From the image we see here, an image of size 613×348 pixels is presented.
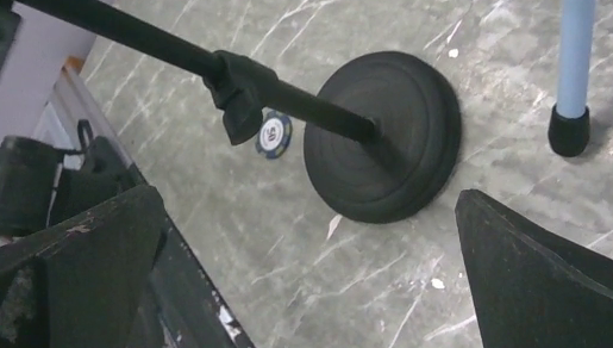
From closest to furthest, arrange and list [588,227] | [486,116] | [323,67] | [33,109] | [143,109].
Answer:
[588,227]
[486,116]
[323,67]
[143,109]
[33,109]

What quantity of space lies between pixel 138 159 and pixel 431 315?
37.6 centimetres

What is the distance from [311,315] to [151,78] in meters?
0.344

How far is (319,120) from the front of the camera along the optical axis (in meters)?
0.300

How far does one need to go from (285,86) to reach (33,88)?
60.3 centimetres

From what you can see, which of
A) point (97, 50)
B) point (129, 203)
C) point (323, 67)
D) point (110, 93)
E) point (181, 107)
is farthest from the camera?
point (97, 50)

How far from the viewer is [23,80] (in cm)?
72.5

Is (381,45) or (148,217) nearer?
(148,217)

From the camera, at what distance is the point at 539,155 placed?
10.86 inches

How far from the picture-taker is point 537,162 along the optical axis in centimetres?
27.6

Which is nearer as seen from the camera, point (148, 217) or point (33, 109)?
point (148, 217)

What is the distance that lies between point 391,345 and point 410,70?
0.171 m

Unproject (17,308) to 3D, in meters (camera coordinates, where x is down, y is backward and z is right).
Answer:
(0.021, -0.085, -0.046)

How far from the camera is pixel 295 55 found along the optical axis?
1.386ft

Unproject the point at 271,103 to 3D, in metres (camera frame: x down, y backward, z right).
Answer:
(-0.037, -0.269, -0.018)

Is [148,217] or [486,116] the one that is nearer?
[148,217]

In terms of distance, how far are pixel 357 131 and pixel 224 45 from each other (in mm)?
223

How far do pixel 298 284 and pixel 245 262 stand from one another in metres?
0.060

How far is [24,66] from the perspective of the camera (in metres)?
0.717

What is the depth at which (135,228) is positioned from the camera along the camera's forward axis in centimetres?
13.2

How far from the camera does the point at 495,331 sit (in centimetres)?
11.6

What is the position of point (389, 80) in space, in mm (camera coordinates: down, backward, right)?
(-62, -338, 55)

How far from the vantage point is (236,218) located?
437 mm
